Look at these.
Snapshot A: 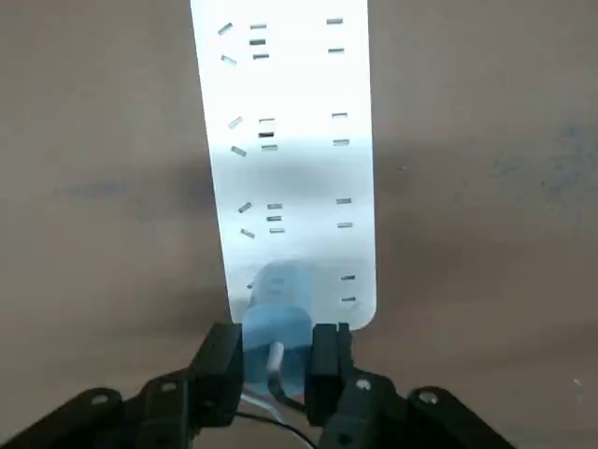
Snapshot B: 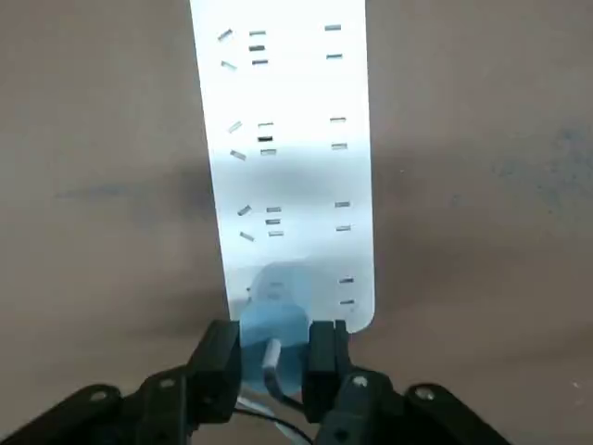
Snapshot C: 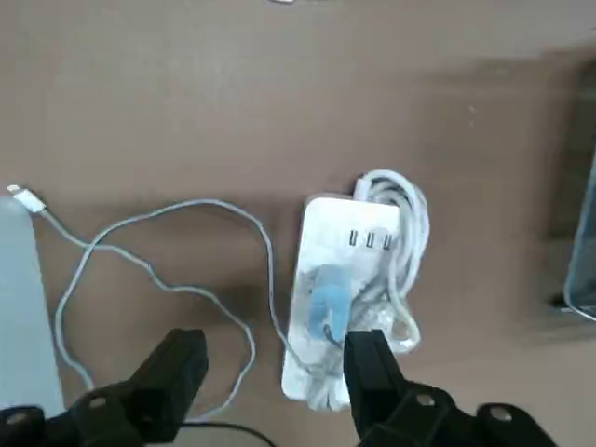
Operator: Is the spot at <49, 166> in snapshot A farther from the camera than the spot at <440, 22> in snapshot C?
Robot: no
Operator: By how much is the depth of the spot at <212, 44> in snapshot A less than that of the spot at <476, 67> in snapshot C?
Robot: 5.7 in
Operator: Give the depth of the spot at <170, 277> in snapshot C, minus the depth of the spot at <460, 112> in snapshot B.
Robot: 3.7 in
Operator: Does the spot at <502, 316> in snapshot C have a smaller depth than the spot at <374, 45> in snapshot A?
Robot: no
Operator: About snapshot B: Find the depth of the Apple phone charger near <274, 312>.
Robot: 5.3 in
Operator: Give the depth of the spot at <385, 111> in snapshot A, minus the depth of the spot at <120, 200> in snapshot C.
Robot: -2.8 in
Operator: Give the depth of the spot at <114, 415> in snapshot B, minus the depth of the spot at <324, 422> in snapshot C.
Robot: -11.0 in
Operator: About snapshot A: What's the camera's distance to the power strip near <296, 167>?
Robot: 7.0 in
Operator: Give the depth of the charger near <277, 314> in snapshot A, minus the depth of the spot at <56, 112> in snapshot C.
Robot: -4.2 in
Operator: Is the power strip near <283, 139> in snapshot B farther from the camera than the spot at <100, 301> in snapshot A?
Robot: no
